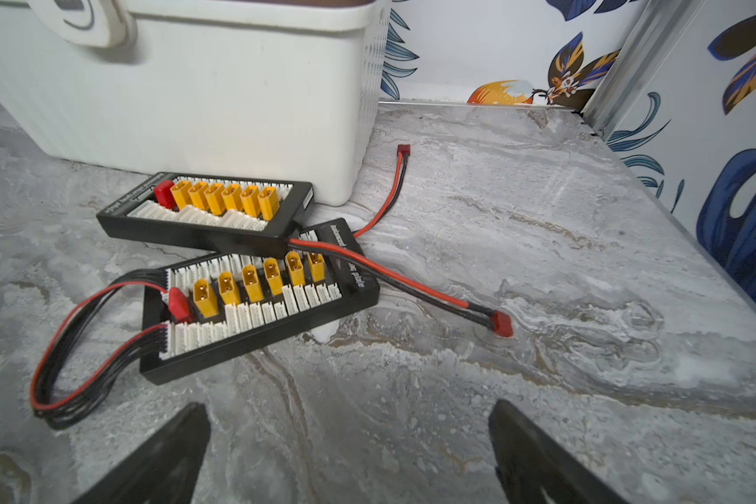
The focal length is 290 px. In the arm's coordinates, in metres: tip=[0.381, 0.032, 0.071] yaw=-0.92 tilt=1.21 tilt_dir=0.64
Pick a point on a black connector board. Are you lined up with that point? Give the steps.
Black connector board: at (327, 299)
Where the gripper would land if lowered straight down: (347, 459)
Offset right in the picture: about -0.015 m
Offset up in the picture: about 0.077 m
Picture right, in the arm's axes = (cos(yaw), sin(yaw)) = (cos(-0.92), sin(-0.92)) = (0.606, -0.796)
Picture up, in the arm's axes = (-sin(yaw), cos(yaw)) = (0.796, 0.606)
Move = offset right * picture right + offset up * picture up = -0.015 * (0.606, -0.796) + 0.077 * (0.796, 0.606) = (0.052, 0.059) m
Target = tip + move = (0.381, 0.032) + (0.052, 0.059) = (0.433, 0.091) m
Length of the move = sqrt(0.052^2 + 0.059^2) = 0.079 m
Lined up (within 0.02 m)? 0.079 >= 0.02, so no
